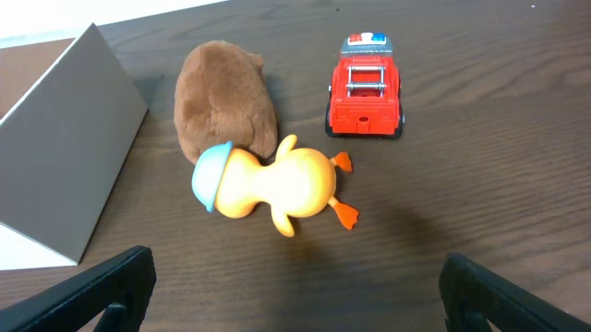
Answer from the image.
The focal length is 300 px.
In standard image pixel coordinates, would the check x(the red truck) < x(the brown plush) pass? no
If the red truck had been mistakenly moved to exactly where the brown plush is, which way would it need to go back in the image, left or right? right
